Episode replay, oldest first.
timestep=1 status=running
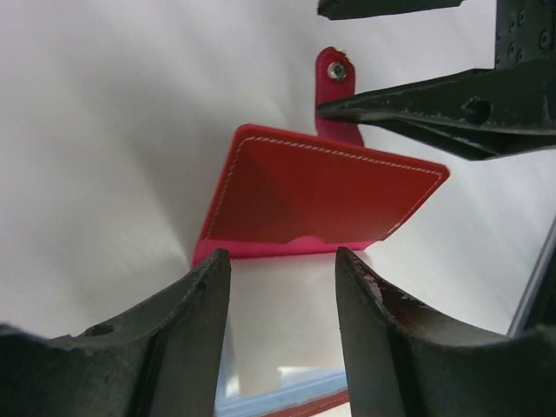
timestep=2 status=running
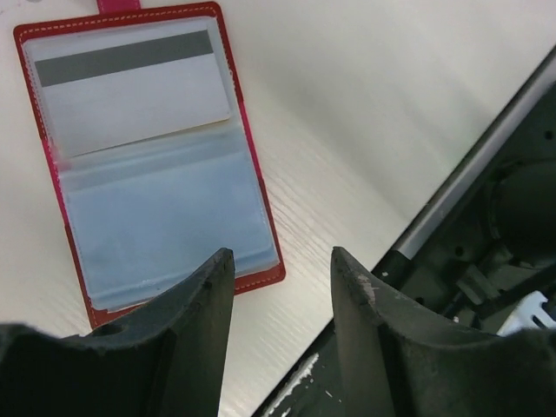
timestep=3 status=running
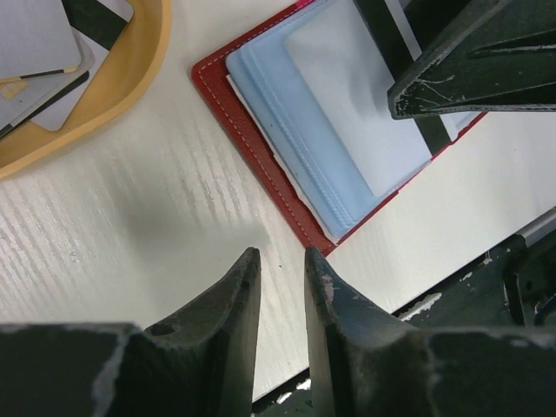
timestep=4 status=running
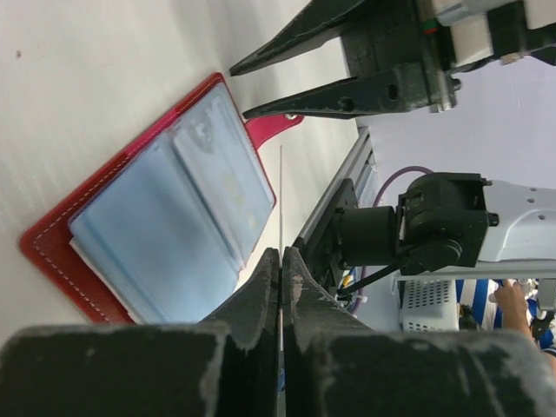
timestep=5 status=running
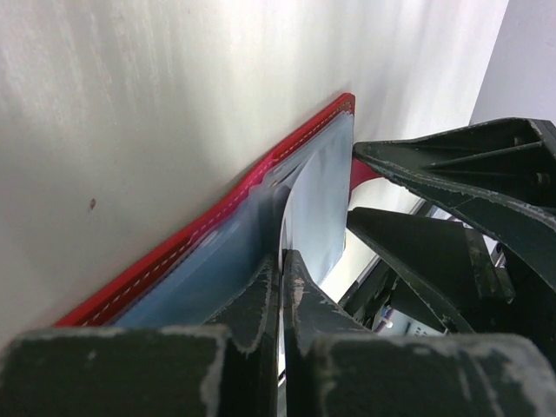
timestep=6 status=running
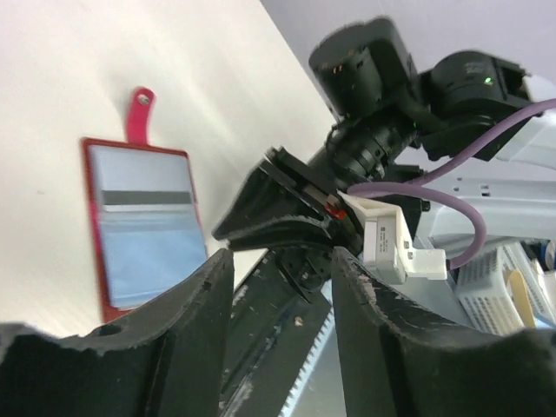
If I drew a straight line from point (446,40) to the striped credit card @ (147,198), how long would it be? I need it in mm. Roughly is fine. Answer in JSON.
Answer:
{"result_mm": 522}
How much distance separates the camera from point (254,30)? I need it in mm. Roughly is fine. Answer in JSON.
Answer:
{"result_mm": 562}
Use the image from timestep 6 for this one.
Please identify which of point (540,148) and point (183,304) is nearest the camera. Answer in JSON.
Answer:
{"result": "point (183,304)"}
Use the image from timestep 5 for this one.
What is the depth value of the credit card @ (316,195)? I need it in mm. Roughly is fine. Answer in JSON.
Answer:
{"result_mm": 166}
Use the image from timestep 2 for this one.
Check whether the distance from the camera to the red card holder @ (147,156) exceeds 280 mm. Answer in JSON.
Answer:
{"result": false}
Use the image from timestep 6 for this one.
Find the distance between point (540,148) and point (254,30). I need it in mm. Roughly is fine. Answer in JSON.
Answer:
{"result_mm": 422}
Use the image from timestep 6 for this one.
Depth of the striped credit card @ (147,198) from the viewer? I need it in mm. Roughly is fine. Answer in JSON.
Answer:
{"result_mm": 343}
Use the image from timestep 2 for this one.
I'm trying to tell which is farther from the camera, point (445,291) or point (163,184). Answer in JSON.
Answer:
{"result": "point (445,291)"}
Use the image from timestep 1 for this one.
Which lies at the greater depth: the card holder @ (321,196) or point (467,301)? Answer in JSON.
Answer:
{"result": "point (467,301)"}
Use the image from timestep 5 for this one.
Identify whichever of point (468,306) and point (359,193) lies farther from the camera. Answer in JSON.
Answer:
{"result": "point (359,193)"}
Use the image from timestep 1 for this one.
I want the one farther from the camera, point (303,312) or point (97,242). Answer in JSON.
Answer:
{"result": "point (303,312)"}
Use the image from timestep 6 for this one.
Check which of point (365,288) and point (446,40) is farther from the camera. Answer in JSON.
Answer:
{"result": "point (446,40)"}
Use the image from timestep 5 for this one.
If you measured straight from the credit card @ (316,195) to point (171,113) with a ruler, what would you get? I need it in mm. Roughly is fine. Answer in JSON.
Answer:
{"result_mm": 87}
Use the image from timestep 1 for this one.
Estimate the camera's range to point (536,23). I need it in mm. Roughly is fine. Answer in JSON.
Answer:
{"result_mm": 131}
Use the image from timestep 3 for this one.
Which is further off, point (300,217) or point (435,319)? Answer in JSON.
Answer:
{"result": "point (435,319)"}
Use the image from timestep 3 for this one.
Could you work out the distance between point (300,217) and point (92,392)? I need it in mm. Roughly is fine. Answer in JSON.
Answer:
{"result_mm": 147}
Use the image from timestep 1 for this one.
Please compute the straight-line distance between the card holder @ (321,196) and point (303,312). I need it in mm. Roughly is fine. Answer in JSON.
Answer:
{"result_mm": 74}
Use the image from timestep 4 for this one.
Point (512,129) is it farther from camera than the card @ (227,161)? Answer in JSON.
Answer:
{"result": true}
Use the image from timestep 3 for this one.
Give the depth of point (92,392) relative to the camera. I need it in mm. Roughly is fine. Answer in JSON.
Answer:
{"result_mm": 31}
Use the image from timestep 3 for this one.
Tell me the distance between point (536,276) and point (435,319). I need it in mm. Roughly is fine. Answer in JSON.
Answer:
{"result_mm": 81}
